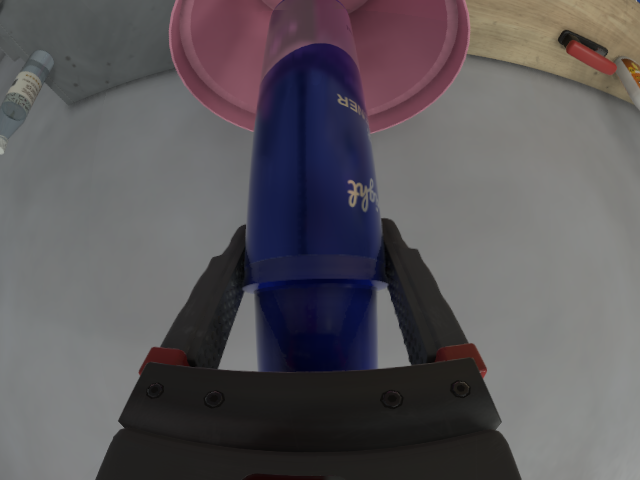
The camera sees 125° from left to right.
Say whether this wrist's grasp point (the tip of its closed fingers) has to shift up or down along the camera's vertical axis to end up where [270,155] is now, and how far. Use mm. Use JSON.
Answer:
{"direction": "up", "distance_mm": 34}

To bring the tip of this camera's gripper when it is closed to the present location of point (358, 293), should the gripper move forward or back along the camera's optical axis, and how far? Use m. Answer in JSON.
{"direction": "back", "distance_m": 0.054}

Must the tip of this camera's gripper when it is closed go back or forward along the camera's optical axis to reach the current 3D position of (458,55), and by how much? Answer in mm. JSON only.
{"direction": "forward", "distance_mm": 48}

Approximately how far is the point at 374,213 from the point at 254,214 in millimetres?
52

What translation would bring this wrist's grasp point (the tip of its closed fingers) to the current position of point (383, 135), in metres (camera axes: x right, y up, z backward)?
(0.091, 0.142, -0.217)

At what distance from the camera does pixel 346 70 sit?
0.145 meters

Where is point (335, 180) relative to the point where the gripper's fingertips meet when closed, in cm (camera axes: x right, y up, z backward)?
(0.9, 2.1, 5.0)

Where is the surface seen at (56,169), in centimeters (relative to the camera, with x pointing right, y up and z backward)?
(-52.5, 14.0, -40.8)

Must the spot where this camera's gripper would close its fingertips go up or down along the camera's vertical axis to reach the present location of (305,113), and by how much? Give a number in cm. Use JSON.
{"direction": "up", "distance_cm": 5.5}

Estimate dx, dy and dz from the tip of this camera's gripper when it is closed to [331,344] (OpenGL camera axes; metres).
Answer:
(0.007, -0.042, 0.064)

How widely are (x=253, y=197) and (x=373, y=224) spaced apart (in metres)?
0.054

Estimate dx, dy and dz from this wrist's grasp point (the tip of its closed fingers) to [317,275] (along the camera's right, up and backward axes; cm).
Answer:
(0.1, -1.6, 6.3)

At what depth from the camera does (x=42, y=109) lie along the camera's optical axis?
471mm

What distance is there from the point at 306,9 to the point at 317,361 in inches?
8.21

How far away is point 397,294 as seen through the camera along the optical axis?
0.109 metres

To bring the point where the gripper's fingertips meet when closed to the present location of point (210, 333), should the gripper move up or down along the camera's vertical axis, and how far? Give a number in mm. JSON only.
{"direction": "down", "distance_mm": 34}

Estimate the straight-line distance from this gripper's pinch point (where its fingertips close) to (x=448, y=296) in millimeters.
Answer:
232

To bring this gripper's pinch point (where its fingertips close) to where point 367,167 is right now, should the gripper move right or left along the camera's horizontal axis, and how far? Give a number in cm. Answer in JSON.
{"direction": "right", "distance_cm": 2.4}

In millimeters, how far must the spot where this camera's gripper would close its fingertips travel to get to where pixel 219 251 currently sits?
220

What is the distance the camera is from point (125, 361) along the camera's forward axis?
315 millimetres
